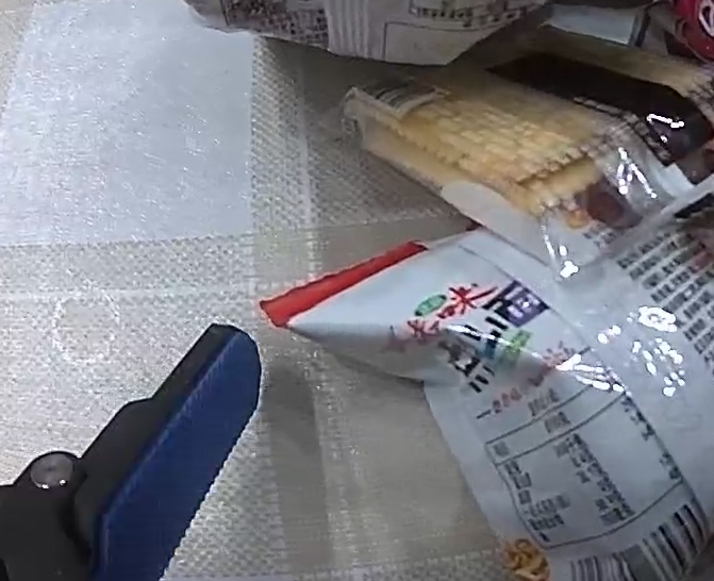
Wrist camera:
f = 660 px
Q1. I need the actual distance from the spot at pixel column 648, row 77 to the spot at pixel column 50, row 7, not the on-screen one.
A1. A straight line from the spot at pixel column 648, row 77 to the spot at pixel column 50, row 7 would be 18.8 cm long.

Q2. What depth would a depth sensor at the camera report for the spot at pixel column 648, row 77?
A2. Measured from the camera, the spot at pixel column 648, row 77 is 13.1 cm away.

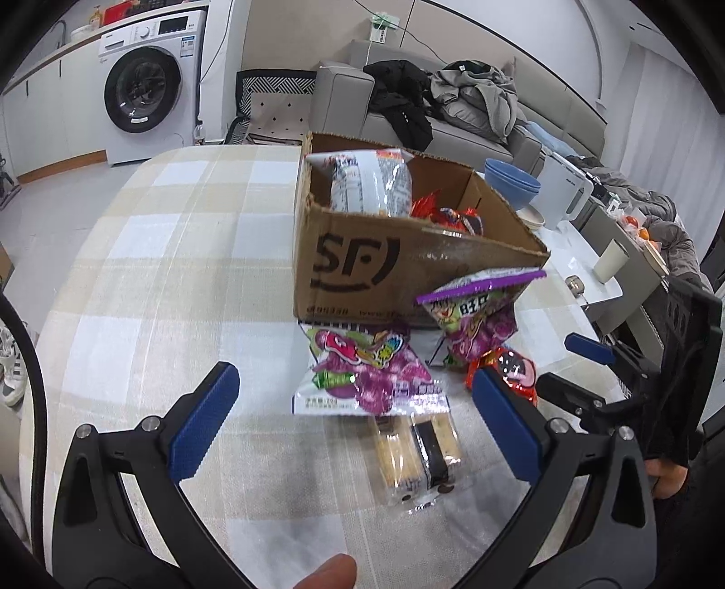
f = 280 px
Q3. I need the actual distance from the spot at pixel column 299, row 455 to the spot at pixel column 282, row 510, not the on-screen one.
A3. A straight line from the spot at pixel column 299, row 455 to the spot at pixel column 282, row 510 would be 4.5 cm long.

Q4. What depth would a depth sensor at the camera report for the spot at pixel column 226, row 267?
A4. Measured from the camera, the spot at pixel column 226, row 267 is 28.1 cm away.

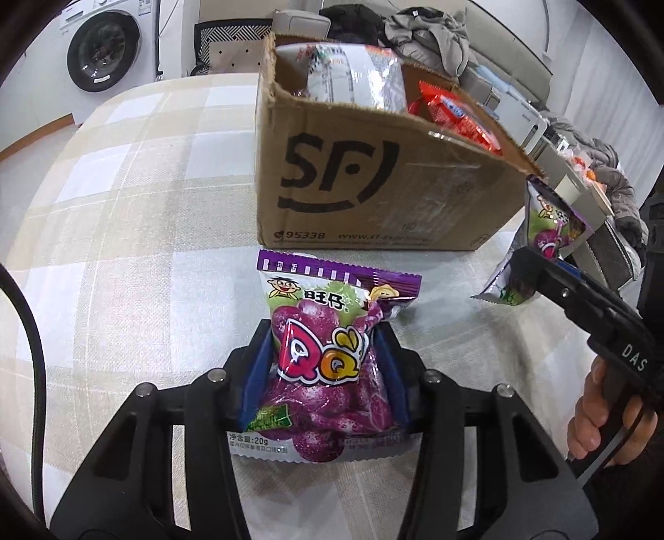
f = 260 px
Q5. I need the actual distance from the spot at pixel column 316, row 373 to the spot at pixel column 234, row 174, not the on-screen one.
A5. A straight line from the spot at pixel column 316, row 373 to the spot at pixel column 234, row 174 would be 20.9 cm long.

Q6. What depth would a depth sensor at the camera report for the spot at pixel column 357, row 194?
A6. Measured from the camera, the spot at pixel column 357, row 194 is 14.5 cm away.

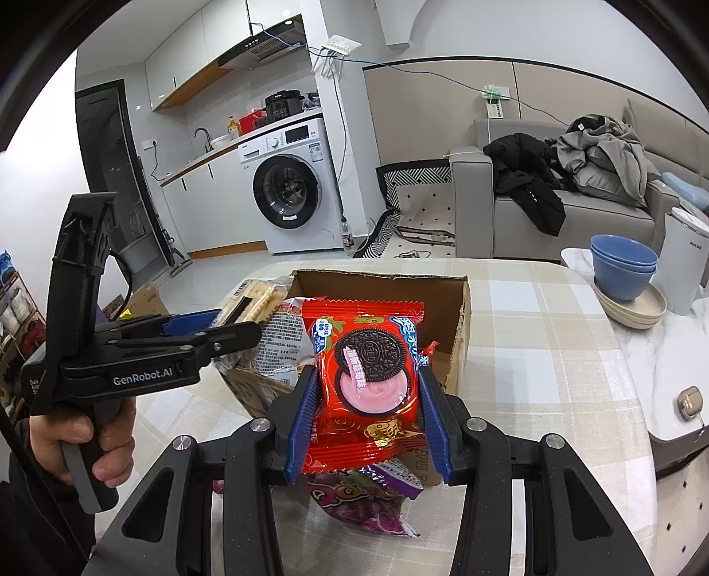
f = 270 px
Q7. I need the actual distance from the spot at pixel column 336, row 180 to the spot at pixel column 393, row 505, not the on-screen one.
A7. A straight line from the spot at pixel column 336, row 180 to the spot at pixel column 393, row 505 would be 182.4 cm long.

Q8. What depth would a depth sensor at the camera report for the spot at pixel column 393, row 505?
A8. Measured from the camera, the spot at pixel column 393, row 505 is 16.1 cm away.

